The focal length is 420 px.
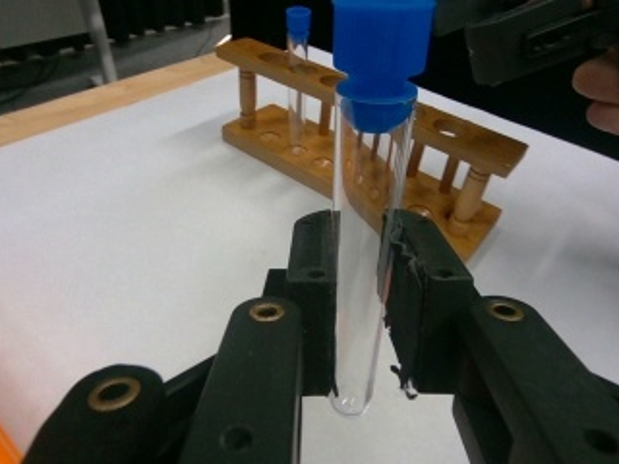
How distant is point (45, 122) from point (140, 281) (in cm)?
27.0

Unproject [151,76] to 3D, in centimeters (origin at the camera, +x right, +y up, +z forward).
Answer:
(-19.5, 19.3, 52.2)

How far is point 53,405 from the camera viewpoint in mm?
204

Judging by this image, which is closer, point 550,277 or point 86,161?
point 550,277

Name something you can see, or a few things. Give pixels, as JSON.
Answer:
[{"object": "clear test tube", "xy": [368, 165]}]

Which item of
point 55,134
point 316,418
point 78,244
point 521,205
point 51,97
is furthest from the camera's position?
point 51,97

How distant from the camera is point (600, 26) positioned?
5.75 inches

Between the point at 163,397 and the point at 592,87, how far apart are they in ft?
0.827

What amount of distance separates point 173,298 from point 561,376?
0.232 m

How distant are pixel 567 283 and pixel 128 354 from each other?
0.940 ft

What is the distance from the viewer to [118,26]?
6.733ft

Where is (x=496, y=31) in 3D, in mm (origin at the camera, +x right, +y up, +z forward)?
(69, 74, 152)

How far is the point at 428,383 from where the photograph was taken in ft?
0.253

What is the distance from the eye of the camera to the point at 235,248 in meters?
0.290

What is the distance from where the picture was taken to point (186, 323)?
0.243m

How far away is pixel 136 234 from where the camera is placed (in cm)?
29.2

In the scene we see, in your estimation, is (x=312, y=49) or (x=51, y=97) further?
(x=51, y=97)

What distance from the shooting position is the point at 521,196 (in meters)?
0.361
